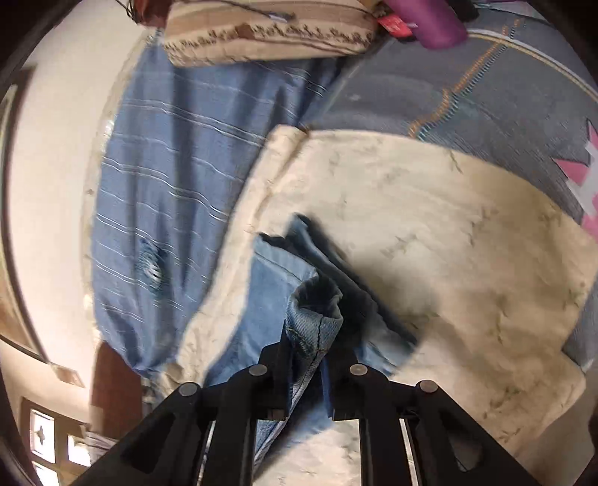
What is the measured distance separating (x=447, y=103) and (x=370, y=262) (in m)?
0.14

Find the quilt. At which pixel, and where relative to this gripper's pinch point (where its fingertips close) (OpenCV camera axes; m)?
(449,243), offset (0.081, -0.048, -0.019)

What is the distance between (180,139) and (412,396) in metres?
0.51

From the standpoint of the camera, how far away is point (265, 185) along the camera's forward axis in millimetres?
307

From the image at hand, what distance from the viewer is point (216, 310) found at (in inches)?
17.49

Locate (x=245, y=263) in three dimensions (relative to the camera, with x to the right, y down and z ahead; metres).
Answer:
(-0.088, 0.000, 0.347)

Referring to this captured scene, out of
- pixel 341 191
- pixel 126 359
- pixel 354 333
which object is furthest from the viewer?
pixel 126 359

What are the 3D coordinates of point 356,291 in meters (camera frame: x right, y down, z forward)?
(0.033, 0.018, 0.140)

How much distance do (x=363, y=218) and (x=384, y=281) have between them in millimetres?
52

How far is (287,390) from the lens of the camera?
2.91 inches

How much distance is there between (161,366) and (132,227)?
503 mm

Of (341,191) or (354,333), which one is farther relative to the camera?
(341,191)

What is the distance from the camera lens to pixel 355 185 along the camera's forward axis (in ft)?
0.59

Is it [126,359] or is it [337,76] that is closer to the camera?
[337,76]

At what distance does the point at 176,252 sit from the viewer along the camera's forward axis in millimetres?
479

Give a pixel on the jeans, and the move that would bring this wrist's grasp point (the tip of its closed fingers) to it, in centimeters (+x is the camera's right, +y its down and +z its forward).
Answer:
(314, 322), offset (0.4, -1.0, -2.9)

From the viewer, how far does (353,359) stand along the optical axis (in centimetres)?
8.5

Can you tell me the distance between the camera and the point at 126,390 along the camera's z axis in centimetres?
78.6

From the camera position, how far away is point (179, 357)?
61.0cm
